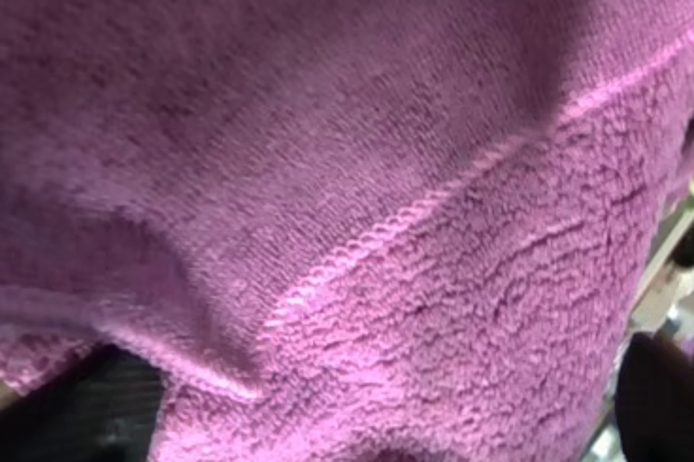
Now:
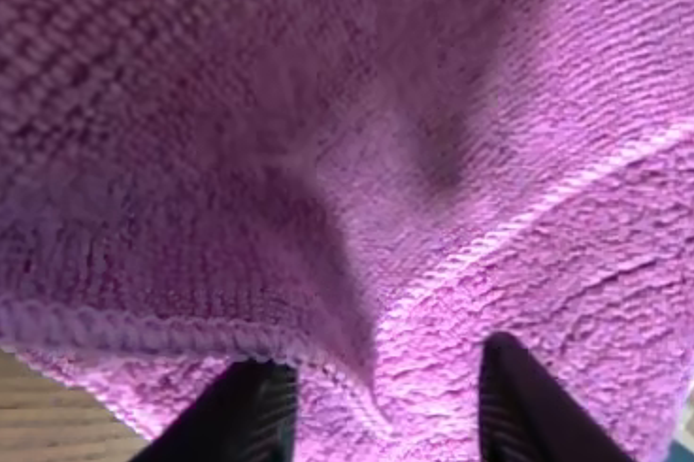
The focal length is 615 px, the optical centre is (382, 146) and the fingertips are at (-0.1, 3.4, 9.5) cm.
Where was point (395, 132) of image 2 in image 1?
[309, 93]
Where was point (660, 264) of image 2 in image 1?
[588, 227]
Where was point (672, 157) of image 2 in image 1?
[600, 120]
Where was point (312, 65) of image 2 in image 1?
[207, 16]
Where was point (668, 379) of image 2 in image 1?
[595, 339]
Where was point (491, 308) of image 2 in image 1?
[423, 277]
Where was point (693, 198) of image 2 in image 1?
[619, 161]
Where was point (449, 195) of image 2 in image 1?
[374, 161]
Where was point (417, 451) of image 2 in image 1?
[352, 419]
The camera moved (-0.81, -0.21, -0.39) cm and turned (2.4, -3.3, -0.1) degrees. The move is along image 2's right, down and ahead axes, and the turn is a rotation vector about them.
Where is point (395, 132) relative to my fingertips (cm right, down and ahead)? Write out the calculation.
In image 1: (309, 93)
Lens distortion: small
Corrected for the turn = (309, 93) rotated by (-2.4, 3.3, 0.1) degrees = (345, 119)
Parallax in x = 345 − 395 = -50 px
Pixels from centre = 345 − 382 = -37 px
Depth = (focal length × move right − pixels from centre × move ahead) ÷ parallax = (615 × (-0.81) − (-37) × (-0.39)) ÷ (-50) = (-498.15 − 14.43) ÷ (-50) = -512.58 ÷ (-50) = 10.3 cm
Right of the camera = (x − centre x) × depth ÷ focal length = (395 − 382) × 10.3 ÷ 615 = 0.2 cm
Down from the camera = (y − centre y) × depth ÷ focal length = (132 − 146) × 10.3 ÷ 615 = -0.2 cm
From the fingertips = (right, down, depth) − fingertips = (0.2, -0.2, 10.3) − (-0.1, 3.4, 9.5) = (0.3, -3.6, 0.8) cm
Is that point where the fingertips would close? no
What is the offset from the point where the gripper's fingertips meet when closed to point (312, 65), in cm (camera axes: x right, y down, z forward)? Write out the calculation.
In image 1: (207, 16)
Lens distortion: small
Corrected for the turn = (207, 16) rotated by (-2.4, 3.3, 0.1) degrees = (246, 44)
Parallax in x = 246 − 312 = -66 px
Pixels from centre = 246 − 382 = -136 px
Depth = (focal length × move right − pixels from centre × move ahead) ÷ parallax = (615 × (-0.81) − (-136) × (-0.39)) ÷ (-66) = (-498.15 − 53.04) ÷ (-66) = -551.19 ÷ (-66) = 8.4 cm
Right of the camera = (x − centre x) × depth ÷ focal length = (312 − 382) × 8.4 ÷ 615 = -1.0 cm
Down from the camera = (y − centre y) × depth ÷ focal length = (65 − 146) × 8.4 ÷ 615 = -1.1 cm
From the fingertips = (right, down, depth) − fingertips = (-1.0, -1.1, 8.4) − (-0.1, 3.4, 9.5) = (-0.9, -4.5, -1.1) cm
Is that point where the fingertips would close? no
